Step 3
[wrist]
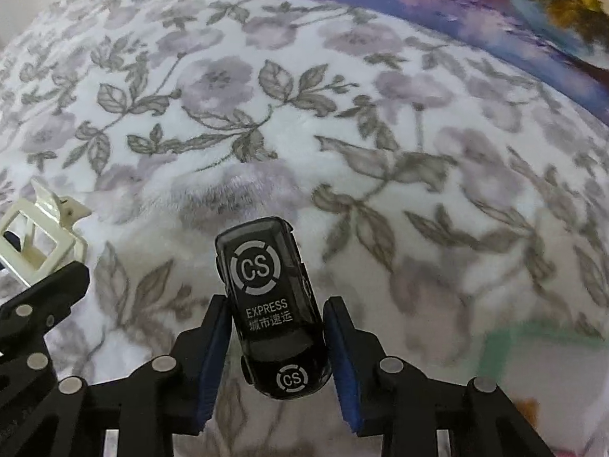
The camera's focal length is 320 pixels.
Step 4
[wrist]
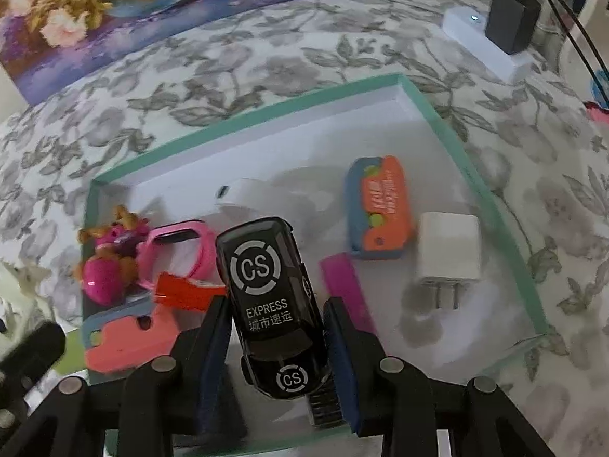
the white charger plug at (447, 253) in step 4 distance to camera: 17.0 cm
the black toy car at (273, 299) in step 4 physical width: 2.9 cm
